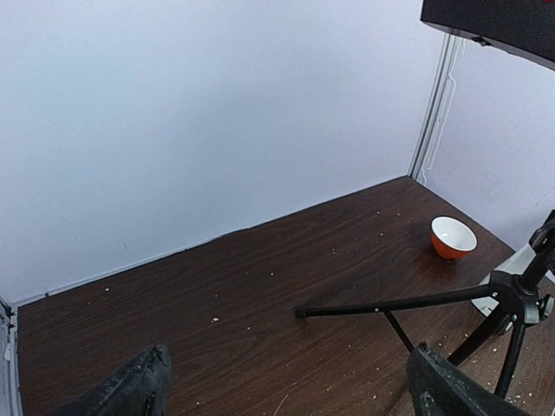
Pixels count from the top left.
Straight-line distance, the spot at 479,175 to the small orange-and-white bowl at 453,237? [mm] No need to be exact. Return JSON.
Answer: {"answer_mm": 276}
Judging by depth only, is the small orange-and-white bowl at 453,237 nearer to the viewer than the spot at 101,337? Return JSON.
Answer: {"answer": false}
Estimate the camera's range to the spot at 120,200. [mm] No need to be exact. Return JSON.
Answer: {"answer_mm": 439}
Verify: the spot at 326,227 has smaller depth from the camera than the spot at 84,221. Return JSON.
Answer: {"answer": false}
Estimate how far from the lens the spot at 471,150 is. [mm] No need to be exact. Return JSON.
Answer: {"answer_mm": 740}
I'm trying to tell which is farther from the camera, the spot at 479,175 or the spot at 293,50. Return JSON.
Answer: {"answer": "spot at 479,175"}
Estimate the true distance between the spot at 84,221 and the spot at 293,50. [mm] No need to be exact. Return JSON.
Answer: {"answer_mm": 472}
The spot at 101,337 is how far from the spot at 326,227? [mm] No need to be exact. Return JSON.
Answer: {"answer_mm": 504}
